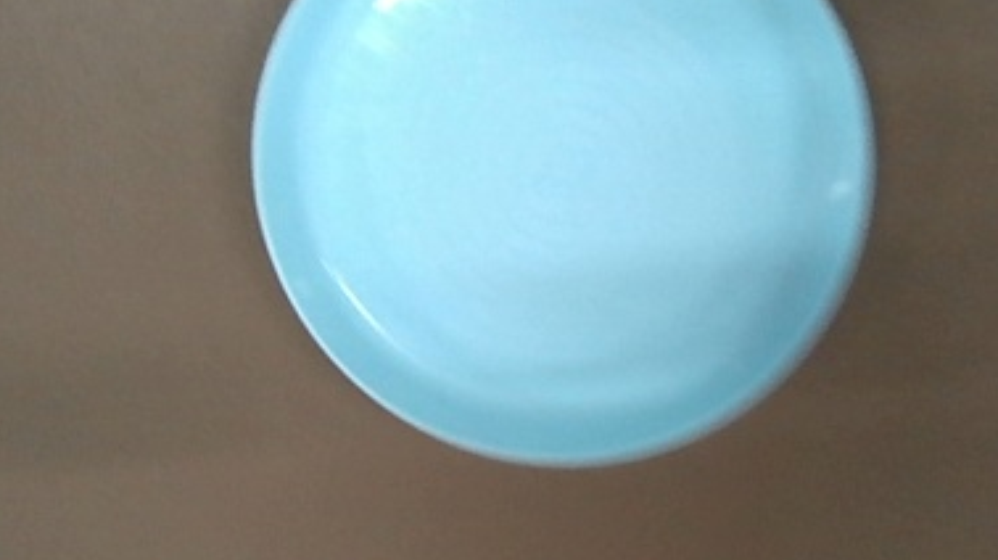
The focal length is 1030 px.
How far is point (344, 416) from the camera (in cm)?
35.2
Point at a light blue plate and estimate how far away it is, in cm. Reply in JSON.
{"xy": [563, 125], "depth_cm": 31.3}
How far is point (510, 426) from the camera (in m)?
0.34
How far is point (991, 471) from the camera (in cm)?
38.1
